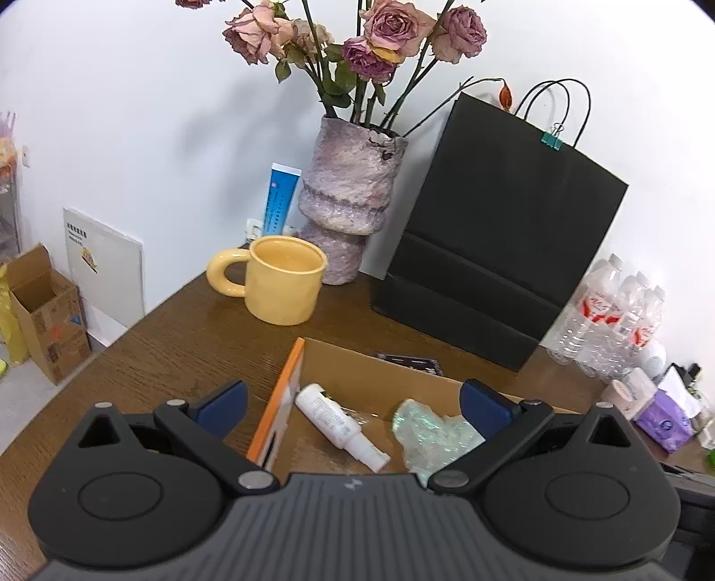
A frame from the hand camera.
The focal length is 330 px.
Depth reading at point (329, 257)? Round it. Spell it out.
forty-nine centimetres

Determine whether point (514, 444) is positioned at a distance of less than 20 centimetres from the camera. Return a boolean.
true

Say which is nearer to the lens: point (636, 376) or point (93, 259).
point (636, 376)

